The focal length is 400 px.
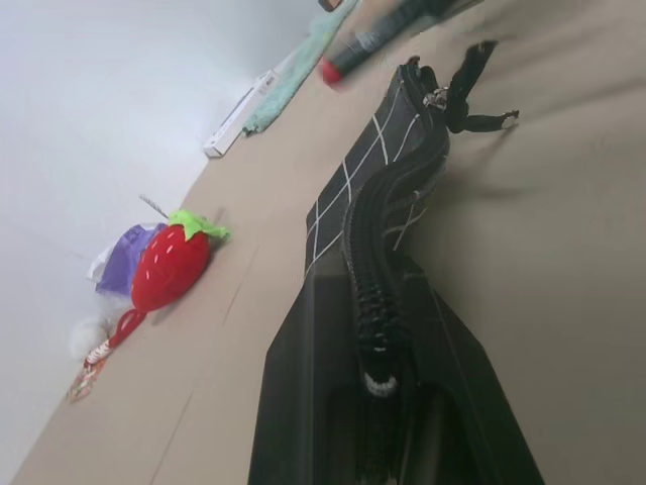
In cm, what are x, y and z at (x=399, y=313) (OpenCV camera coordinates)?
(1.3, 1.1, 6.4)

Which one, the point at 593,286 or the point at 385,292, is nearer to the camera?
the point at 385,292

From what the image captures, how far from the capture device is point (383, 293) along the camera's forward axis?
2.59 inches

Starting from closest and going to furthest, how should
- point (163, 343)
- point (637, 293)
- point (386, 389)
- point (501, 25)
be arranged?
point (386, 389) < point (637, 293) < point (501, 25) < point (163, 343)

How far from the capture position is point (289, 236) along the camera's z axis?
303 millimetres

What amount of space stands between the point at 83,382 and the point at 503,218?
1.716ft

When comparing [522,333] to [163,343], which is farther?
[163,343]

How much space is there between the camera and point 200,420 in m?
0.24

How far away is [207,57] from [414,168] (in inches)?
32.37

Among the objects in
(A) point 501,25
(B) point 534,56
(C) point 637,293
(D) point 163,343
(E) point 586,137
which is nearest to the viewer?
(C) point 637,293

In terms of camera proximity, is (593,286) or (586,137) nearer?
(593,286)

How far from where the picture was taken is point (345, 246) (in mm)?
77

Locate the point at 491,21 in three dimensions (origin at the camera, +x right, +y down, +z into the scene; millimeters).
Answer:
(114, -150, 263)

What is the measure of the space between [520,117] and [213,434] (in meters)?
0.23

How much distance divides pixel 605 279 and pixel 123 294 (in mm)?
508

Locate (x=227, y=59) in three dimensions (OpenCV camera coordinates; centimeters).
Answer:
(-19.4, -38.9, 82.8)

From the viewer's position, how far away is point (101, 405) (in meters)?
0.40

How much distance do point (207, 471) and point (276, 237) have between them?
0.17 metres

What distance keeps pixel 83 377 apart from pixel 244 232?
30.7 cm

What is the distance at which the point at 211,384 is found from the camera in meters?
0.26

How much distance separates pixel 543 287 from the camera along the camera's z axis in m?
0.13

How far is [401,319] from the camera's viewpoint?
0.208 ft

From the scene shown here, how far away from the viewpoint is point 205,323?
32.6 cm
